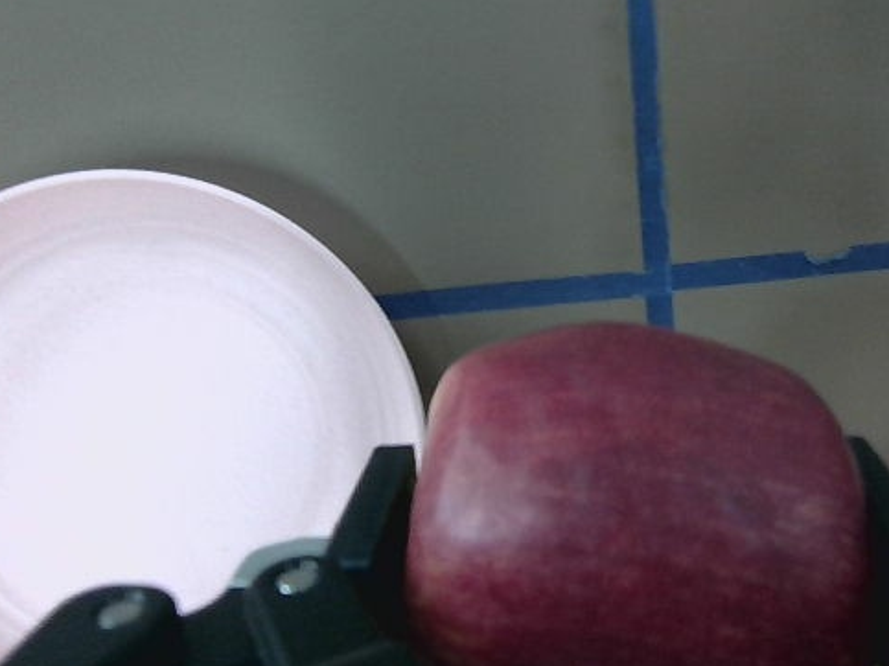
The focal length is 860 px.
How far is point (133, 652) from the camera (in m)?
0.092
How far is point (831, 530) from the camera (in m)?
0.117
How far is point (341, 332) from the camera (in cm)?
29.7
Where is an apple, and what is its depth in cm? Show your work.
Pixel: (639, 527)
Endpoints: (411, 521), (864, 521)
Apparent span = 864 - 411 = 453 px
Real span: about 6.4 cm
Distance from the camera = focal length * real span / apparent span = 860 * 6.4 / 453 = 12.2 cm
